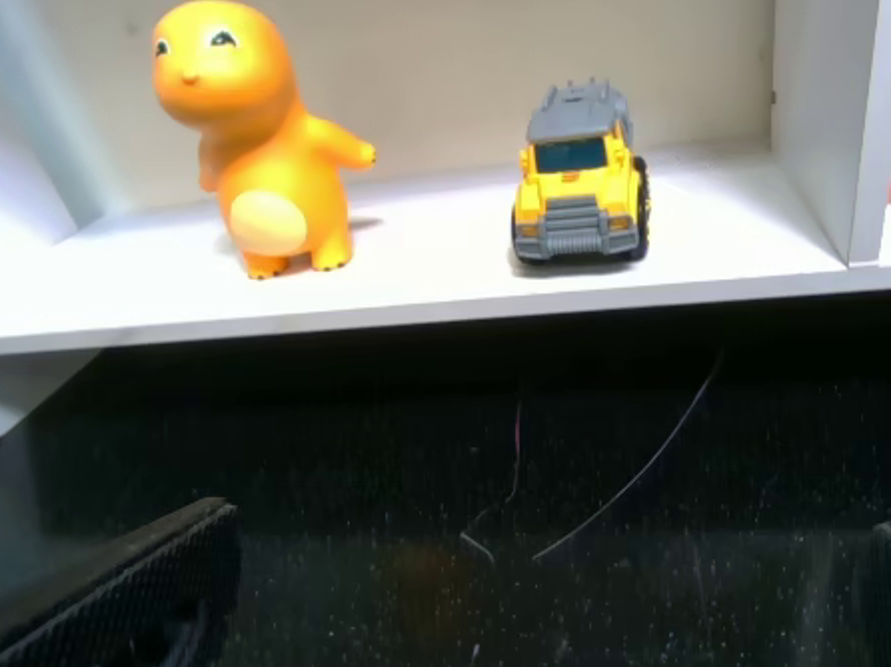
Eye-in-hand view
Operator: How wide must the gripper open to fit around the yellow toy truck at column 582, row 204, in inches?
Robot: Maybe 2.3 inches.
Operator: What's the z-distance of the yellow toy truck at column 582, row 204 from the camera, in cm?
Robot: It's roughly 28.3 centimeters from the lens.
